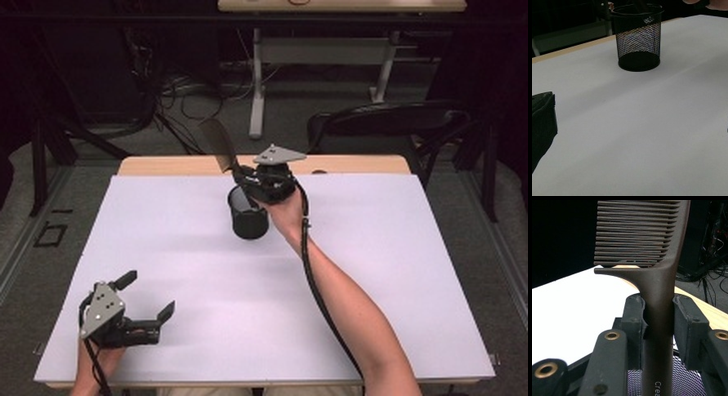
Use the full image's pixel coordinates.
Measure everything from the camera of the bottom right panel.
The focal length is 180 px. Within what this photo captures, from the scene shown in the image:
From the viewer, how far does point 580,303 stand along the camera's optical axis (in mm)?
362

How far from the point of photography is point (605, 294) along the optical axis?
383 millimetres

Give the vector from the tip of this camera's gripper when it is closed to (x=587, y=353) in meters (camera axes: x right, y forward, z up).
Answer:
(-0.079, 0.156, -0.075)

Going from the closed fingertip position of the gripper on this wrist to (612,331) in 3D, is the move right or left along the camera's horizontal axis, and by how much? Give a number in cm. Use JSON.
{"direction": "left", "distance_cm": 2.4}

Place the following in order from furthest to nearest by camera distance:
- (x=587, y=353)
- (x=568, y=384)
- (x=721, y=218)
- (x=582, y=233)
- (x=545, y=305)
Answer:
(x=721, y=218) → (x=582, y=233) → (x=545, y=305) → (x=587, y=353) → (x=568, y=384)

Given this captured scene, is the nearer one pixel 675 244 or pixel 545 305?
pixel 675 244

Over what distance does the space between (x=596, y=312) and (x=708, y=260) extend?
5.149ft

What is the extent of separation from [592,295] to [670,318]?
0.303 metres

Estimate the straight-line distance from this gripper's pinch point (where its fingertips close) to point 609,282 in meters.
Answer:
0.320

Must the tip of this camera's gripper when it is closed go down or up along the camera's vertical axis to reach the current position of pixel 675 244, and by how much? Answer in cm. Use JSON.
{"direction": "up", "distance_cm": 3.5}

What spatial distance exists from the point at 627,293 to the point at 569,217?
1.174 feet

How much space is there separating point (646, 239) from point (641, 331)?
5.1cm

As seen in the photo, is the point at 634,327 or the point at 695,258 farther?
the point at 695,258

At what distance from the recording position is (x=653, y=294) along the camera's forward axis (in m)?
0.095

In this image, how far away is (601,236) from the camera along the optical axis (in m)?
0.098

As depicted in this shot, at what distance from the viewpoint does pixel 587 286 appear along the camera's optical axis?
1.340ft

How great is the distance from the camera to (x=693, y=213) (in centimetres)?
135.8

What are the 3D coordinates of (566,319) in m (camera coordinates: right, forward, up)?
(-0.113, 0.327, -0.039)

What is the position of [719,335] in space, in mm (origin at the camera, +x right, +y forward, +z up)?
(36, 69, -15)

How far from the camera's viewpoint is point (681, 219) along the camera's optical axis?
0.093m

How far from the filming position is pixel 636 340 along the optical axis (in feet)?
0.251

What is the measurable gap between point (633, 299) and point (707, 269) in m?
1.683

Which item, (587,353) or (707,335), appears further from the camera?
(587,353)

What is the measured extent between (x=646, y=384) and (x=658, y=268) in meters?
0.072

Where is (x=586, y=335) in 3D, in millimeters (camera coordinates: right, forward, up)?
(-71, 295, -61)

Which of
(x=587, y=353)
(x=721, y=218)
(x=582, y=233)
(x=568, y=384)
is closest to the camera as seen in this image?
(x=568, y=384)

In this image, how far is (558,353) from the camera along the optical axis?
0.888 feet
